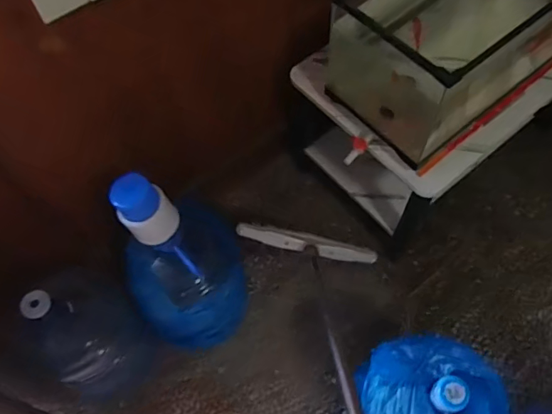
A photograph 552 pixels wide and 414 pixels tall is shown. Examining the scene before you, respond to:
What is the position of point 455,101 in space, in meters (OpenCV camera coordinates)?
(0.388, -0.227, 1.068)

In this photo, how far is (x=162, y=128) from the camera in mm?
1263

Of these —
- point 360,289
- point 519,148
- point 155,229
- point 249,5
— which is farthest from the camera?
point 519,148

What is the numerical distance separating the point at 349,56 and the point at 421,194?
1.206 ft

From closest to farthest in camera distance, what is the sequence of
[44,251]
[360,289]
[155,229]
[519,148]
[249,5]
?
1. [155,229]
2. [44,251]
3. [249,5]
4. [360,289]
5. [519,148]

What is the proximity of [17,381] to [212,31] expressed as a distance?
41.86 inches

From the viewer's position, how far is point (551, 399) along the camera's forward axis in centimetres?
138.8

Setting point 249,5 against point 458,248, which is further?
point 458,248

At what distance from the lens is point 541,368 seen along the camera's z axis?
4.601 feet

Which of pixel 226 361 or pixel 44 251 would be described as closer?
pixel 44 251

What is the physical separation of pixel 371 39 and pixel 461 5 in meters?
1.277

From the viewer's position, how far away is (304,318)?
1.419 meters

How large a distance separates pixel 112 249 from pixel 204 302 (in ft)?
0.963

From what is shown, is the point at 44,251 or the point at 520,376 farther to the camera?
the point at 520,376

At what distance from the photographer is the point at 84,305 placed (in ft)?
4.086

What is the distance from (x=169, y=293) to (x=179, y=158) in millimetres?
407

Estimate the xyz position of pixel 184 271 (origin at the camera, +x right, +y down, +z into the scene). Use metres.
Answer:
(-0.208, 0.145, 1.116)

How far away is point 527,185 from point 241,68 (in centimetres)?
102.1

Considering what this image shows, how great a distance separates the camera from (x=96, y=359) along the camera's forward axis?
107.7cm

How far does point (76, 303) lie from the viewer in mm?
1237

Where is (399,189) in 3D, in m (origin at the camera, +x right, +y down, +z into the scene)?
(0.353, -0.051, 1.414)

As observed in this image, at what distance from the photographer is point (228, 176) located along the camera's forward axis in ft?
4.972

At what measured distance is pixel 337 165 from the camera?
1.481 metres
